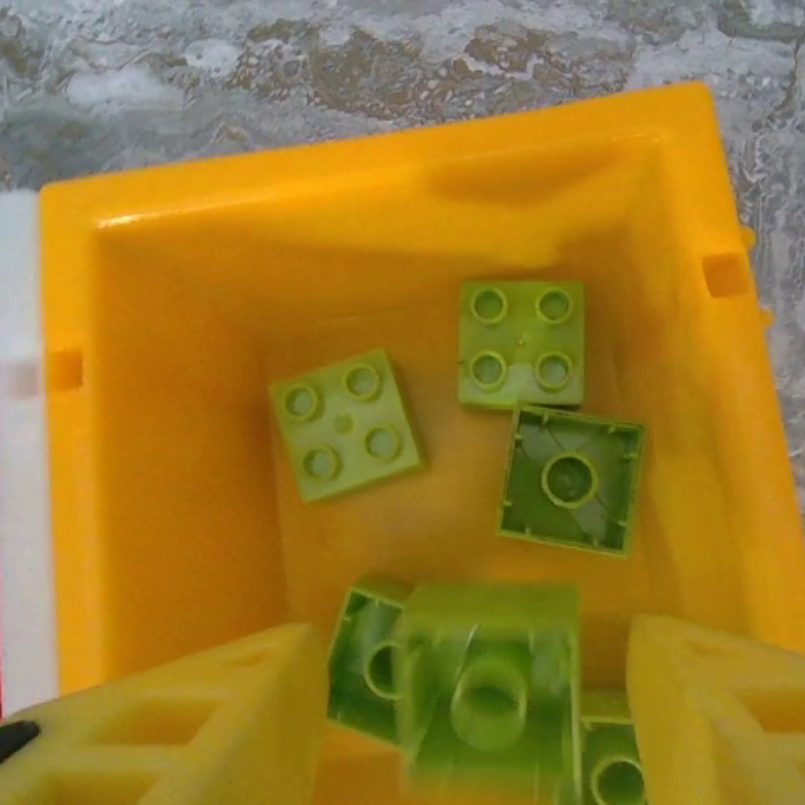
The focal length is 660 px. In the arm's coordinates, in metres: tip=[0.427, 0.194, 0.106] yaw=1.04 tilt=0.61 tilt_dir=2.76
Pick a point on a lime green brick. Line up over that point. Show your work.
Lime green brick: pixel (493, 688)
Spot straight below the gripper: (498, 604)
Gap right in the image ≈ 0.000 m
Gap up in the image ≈ -0.015 m
Image right, in the arm's axes = (cos(yaw), sin(yaw)) = (cos(1.04), sin(1.04)) = (0.506, 0.862)
Image up, in the arm's axes = (-sin(yaw), cos(yaw)) = (-0.862, 0.506)
Move = gap right × image right + gap up × image up = 0.000 × (0.506, 0.862) + (-0.015) × (-0.862, 0.506) = (0.013, -0.008) m
Goal = tip + move = (0.427, 0.194) + (0.013, -0.008) = (0.440, 0.186) m
Length of the move = √(0.013² + (-0.008)²) = 0.015 m
Lined up already (within 0.02 m)? 0.015 < 0.02, so yes
